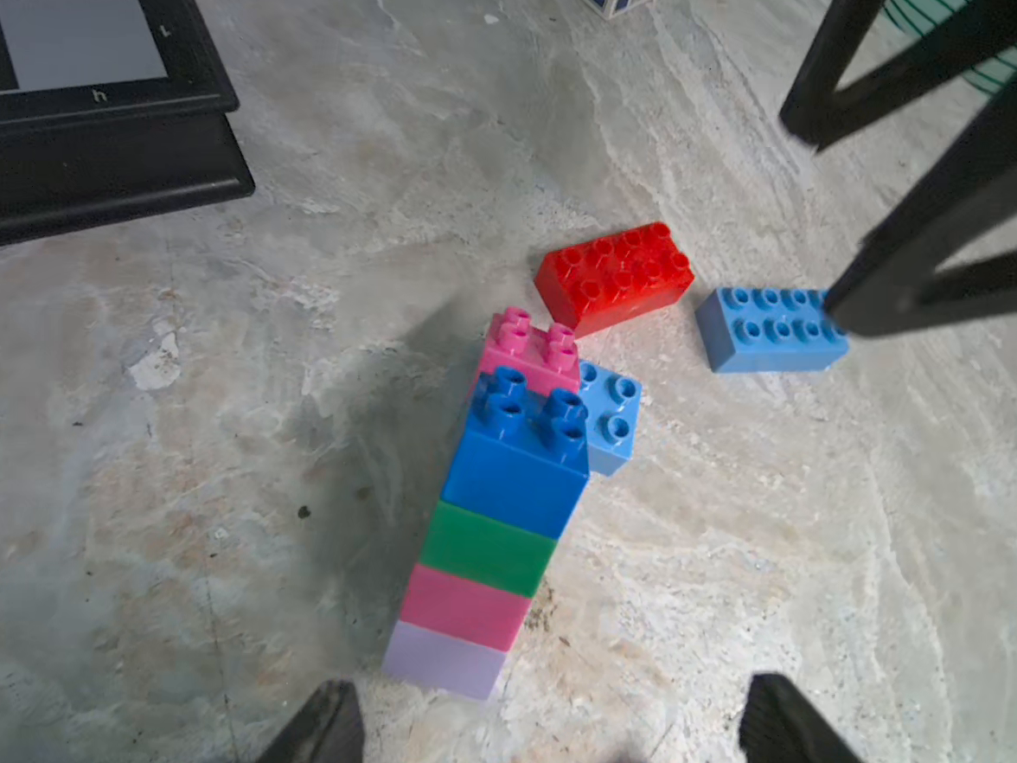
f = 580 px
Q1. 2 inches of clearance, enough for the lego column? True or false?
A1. true

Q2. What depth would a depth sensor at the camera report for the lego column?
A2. Maybe 5.7 inches.

